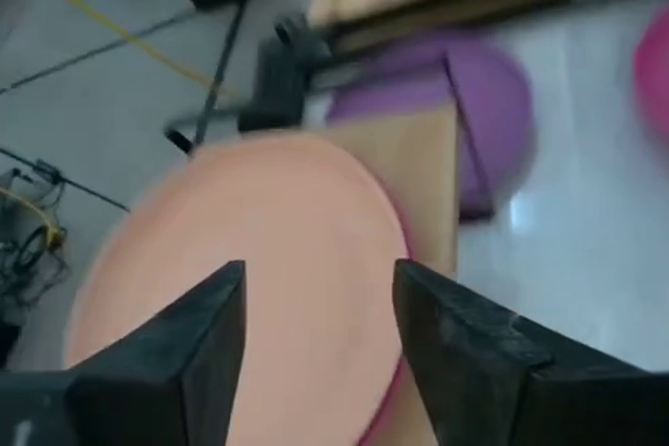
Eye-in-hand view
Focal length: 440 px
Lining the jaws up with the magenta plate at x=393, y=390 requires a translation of 1.4 inches to the right and 3.1 inches down.
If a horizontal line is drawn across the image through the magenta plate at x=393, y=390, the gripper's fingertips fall above it.
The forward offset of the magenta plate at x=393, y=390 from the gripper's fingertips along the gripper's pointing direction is 1.9 inches.
